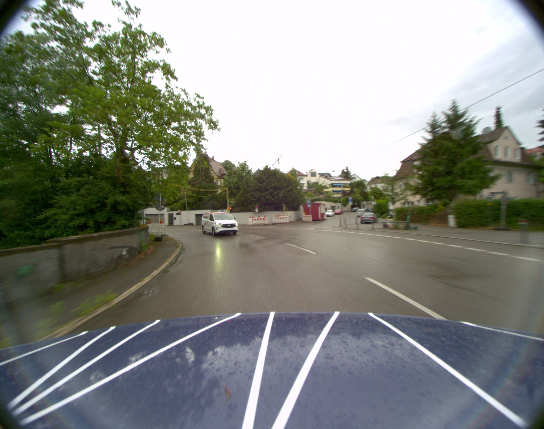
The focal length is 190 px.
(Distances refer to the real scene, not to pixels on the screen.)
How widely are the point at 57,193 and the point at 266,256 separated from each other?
14454 millimetres

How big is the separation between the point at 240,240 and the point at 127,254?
7094 mm

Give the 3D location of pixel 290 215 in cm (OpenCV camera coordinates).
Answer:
(300, -27, 3215)

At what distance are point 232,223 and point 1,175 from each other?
43.0 feet

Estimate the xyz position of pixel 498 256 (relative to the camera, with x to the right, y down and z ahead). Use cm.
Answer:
(739, 130, 626)

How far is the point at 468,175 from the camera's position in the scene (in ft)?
60.2

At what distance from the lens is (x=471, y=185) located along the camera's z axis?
1726 centimetres

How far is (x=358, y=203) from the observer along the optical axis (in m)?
73.0

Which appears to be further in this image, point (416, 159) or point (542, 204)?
point (416, 159)

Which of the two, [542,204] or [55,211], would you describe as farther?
[542,204]

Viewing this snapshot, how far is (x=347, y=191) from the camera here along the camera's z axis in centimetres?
7264

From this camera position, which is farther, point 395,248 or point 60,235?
point 60,235

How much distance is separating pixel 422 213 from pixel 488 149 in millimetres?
12712

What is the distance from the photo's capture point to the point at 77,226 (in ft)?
34.2

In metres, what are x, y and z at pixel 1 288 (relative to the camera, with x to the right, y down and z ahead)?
(-4.39, 1.16, 3.09)

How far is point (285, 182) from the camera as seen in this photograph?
1276 inches

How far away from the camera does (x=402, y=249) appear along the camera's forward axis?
25.8 feet

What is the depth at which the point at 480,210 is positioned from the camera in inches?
601

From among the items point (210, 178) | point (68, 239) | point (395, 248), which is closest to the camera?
point (395, 248)

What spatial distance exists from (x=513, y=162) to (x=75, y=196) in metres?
43.0

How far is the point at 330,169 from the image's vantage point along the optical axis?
2968 cm

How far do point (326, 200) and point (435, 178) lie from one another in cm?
3577

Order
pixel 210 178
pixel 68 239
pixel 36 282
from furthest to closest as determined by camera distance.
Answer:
pixel 210 178, pixel 68 239, pixel 36 282
